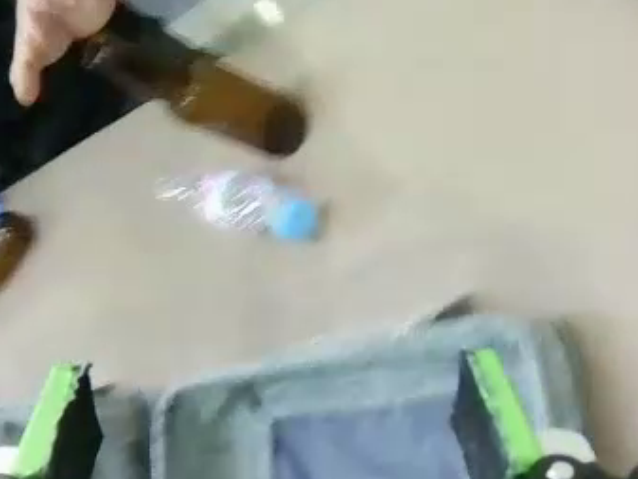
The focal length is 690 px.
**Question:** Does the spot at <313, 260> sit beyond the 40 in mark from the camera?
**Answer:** No

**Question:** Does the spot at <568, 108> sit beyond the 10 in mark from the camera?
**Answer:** Yes

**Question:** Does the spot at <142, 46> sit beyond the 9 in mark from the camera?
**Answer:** Yes

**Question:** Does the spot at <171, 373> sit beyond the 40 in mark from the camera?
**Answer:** No

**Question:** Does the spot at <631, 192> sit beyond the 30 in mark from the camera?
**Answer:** No

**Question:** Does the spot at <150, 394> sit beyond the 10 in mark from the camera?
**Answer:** Yes

